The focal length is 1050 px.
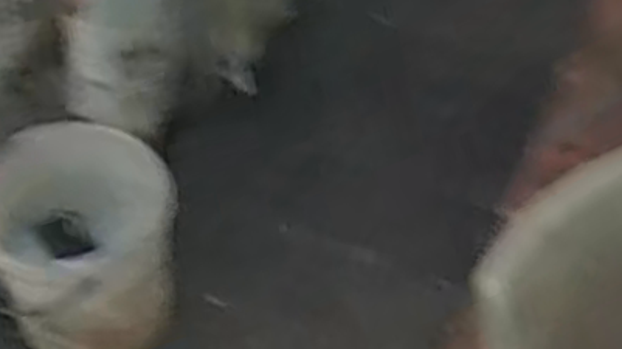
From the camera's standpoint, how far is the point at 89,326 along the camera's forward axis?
1568mm

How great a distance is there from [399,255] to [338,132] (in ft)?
0.84

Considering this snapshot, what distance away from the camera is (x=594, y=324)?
1130 millimetres

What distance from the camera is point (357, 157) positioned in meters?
1.95

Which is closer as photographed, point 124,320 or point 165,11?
point 124,320

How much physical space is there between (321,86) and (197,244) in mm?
380

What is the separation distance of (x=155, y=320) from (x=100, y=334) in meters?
0.09

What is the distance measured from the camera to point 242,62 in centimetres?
193.3

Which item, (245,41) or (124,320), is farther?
(245,41)

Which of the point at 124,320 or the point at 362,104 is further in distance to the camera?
the point at 362,104

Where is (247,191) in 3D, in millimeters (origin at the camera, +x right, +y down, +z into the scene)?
(-117, 31, 1911)

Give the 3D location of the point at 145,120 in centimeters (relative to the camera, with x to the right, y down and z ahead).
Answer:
(-30.2, -9.9, 189.1)

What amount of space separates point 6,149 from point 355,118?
661mm

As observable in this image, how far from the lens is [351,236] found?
190.9 centimetres

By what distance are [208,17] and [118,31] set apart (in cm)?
16.3

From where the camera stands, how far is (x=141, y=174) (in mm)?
1570

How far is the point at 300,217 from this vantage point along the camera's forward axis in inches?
75.39

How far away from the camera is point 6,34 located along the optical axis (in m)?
1.59

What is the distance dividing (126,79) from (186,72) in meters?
0.11

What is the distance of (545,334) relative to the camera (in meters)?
1.09

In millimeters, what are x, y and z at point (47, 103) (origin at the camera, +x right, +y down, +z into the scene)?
(-422, -115, 1654)
